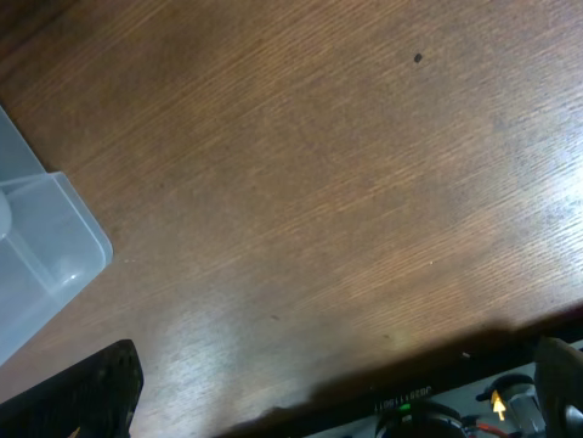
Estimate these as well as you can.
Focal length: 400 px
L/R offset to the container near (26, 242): left by 9.0 inches
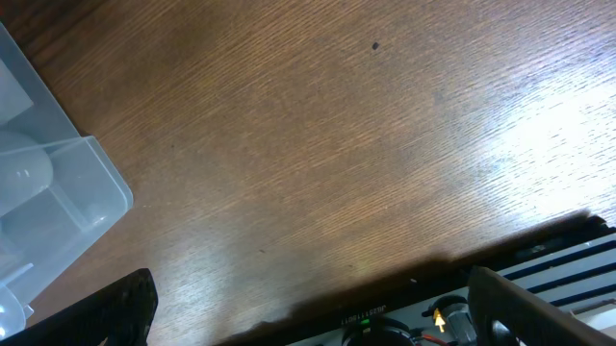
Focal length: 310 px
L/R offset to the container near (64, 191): left by 9.0 inches
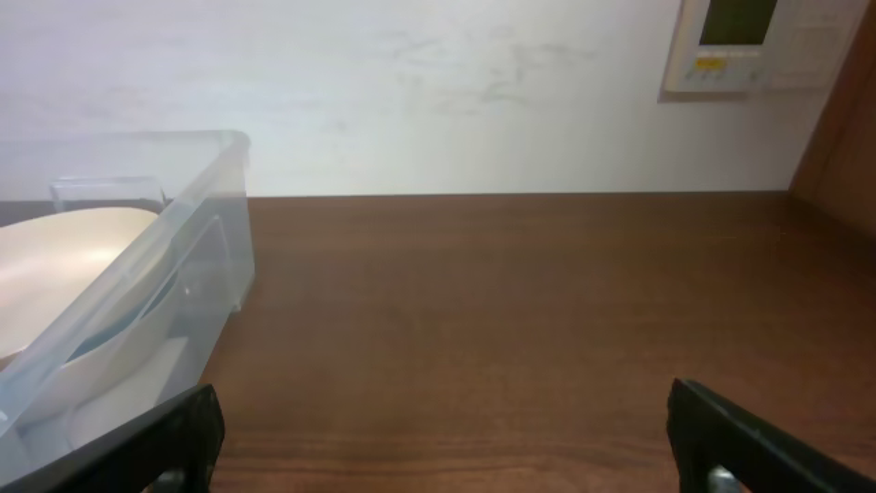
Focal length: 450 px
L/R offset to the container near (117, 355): left by 6.3 inches
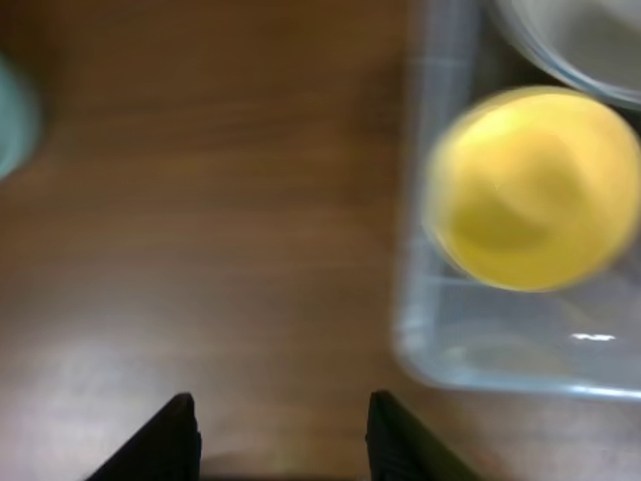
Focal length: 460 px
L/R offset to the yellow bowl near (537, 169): right by 6.7 inches
